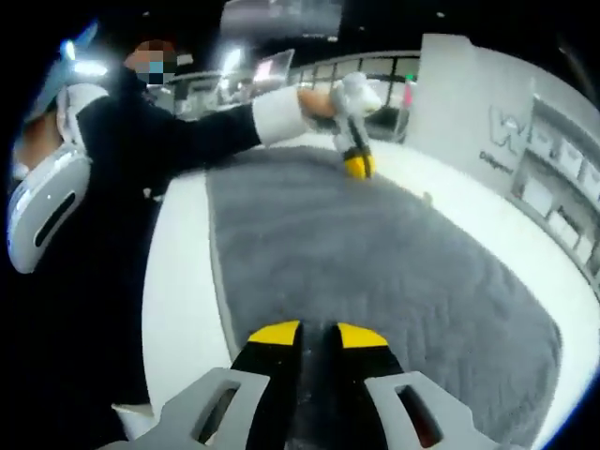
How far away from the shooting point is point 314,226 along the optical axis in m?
0.217

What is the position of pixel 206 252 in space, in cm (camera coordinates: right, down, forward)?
(-10.0, 1.8, 16.6)

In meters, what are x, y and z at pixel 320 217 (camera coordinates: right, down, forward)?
(0.008, -0.018, 0.232)

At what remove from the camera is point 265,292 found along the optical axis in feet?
0.458

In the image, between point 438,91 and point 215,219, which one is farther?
point 438,91

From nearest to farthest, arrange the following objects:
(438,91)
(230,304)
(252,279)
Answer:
1. (230,304)
2. (252,279)
3. (438,91)

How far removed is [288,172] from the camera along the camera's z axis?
0.344 m

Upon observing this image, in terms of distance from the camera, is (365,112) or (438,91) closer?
(365,112)

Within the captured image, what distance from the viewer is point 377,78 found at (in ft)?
10.224

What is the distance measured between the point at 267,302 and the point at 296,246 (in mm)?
67

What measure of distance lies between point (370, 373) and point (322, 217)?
18.8 centimetres

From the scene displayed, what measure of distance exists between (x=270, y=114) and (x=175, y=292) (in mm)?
332

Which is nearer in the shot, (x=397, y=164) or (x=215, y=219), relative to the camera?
(x=215, y=219)

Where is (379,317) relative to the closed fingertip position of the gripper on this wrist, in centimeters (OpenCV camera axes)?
(3.7, 0.6, 0.3)

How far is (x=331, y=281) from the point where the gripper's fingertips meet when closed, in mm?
33

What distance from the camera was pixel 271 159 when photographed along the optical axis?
1.337 ft

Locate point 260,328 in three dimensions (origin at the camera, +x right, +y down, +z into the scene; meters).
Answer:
(-0.035, 0.062, 0.116)

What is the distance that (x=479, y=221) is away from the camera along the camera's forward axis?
0.308 metres

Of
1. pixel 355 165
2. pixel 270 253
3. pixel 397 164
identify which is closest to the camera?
pixel 270 253

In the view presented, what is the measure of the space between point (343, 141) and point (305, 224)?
0.212 m

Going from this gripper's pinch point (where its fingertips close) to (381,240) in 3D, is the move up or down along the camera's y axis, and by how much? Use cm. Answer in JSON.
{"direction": "up", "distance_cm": 4.8}

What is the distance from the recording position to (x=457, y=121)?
1.796 metres

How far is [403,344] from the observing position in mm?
112

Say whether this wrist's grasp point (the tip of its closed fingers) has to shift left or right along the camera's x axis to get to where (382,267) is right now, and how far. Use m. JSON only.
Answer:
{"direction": "right", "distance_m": 0.053}

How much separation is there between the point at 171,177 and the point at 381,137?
288.0 cm

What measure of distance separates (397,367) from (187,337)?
0.126 metres

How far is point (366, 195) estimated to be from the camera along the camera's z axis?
0.986 ft
